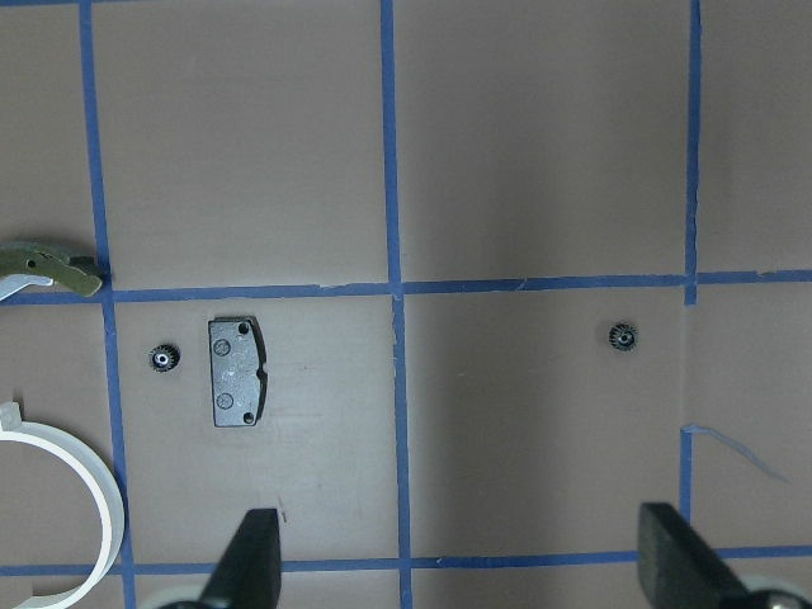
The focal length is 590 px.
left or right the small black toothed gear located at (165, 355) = left
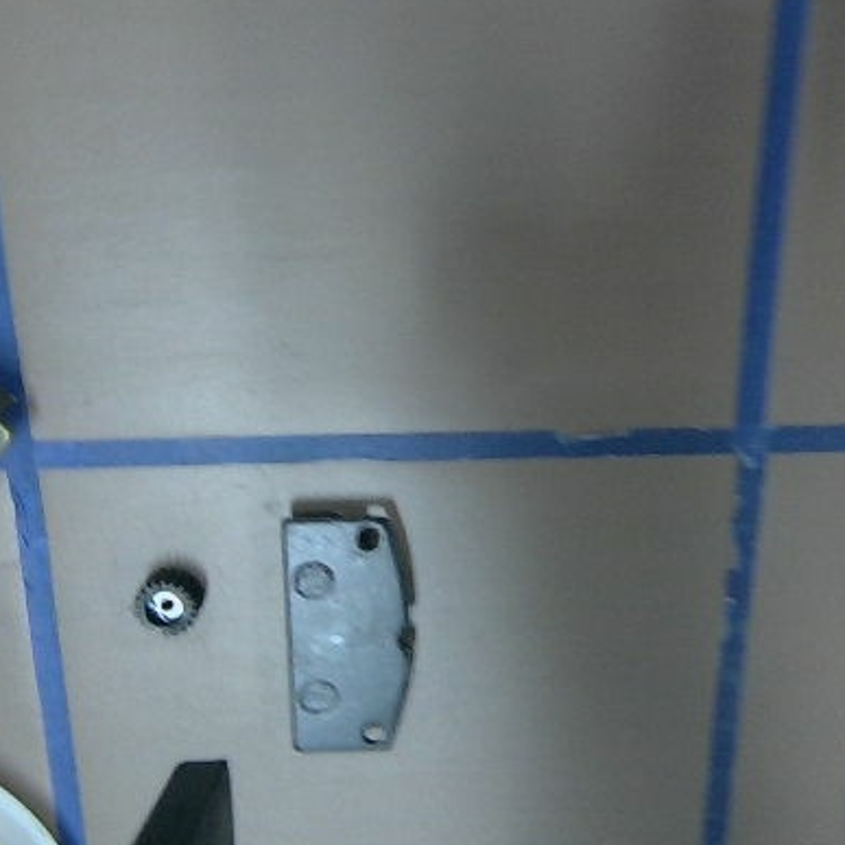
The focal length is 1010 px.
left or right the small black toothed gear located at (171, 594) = left
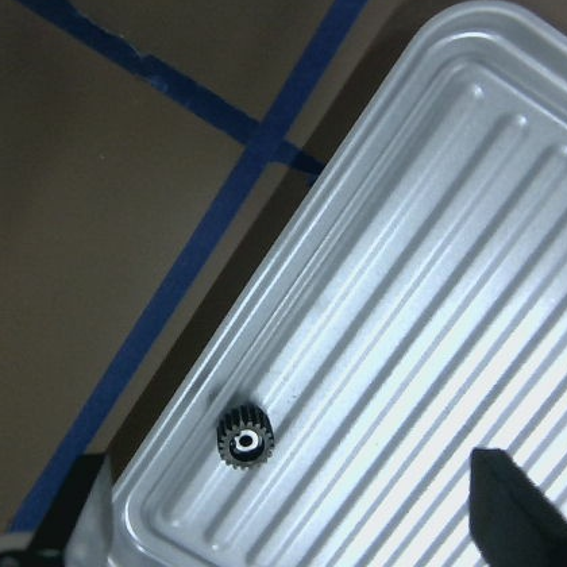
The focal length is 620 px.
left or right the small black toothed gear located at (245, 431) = left
